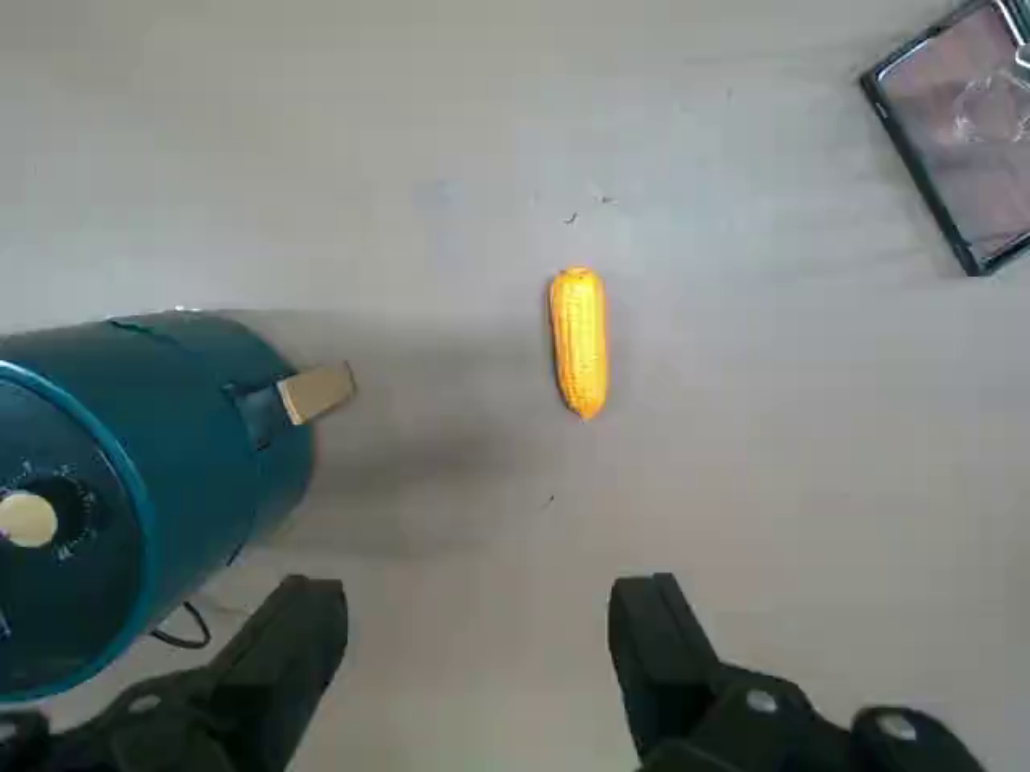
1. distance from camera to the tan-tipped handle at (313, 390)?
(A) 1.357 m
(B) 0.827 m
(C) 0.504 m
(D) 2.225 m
C
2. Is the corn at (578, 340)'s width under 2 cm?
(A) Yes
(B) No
B
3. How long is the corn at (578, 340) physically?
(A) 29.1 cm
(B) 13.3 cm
B
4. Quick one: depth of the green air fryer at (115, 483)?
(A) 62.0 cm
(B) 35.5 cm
B
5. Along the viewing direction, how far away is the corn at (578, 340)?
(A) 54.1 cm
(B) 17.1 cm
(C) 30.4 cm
A
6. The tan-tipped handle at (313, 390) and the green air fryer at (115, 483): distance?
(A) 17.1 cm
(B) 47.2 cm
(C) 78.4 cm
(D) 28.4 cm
A
